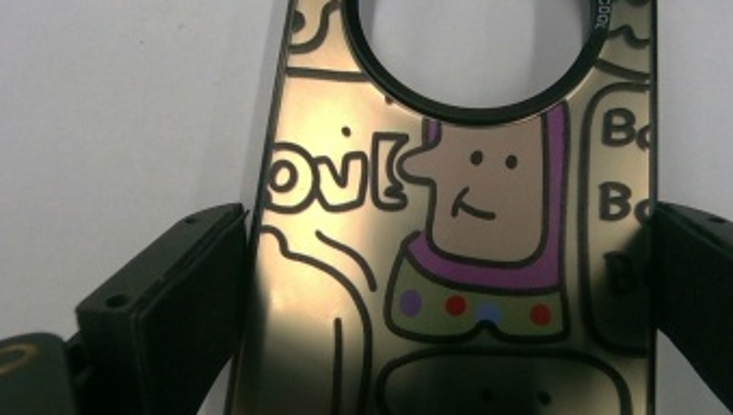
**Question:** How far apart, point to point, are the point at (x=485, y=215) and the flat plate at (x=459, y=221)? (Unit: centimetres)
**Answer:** 0.5 centimetres.

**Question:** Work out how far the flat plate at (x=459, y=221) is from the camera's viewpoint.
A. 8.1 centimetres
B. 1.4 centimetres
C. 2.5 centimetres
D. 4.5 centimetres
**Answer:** A.

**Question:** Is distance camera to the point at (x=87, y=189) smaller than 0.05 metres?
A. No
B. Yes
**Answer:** A.

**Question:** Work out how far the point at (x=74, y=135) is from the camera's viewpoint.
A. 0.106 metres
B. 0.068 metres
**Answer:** A.

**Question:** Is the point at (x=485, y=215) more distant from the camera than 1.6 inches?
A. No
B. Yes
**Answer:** B.

